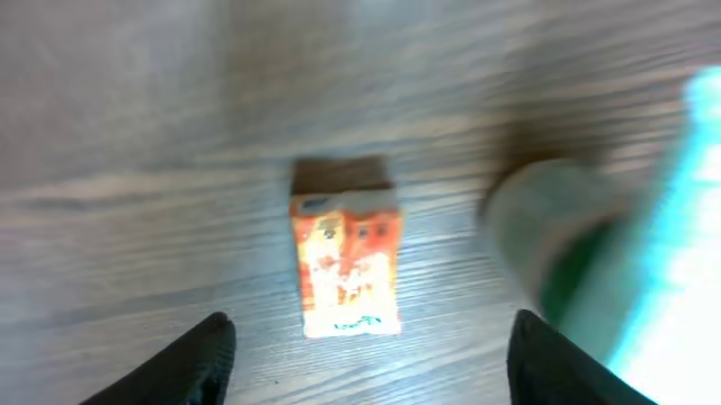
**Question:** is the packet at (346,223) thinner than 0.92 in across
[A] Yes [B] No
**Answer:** B

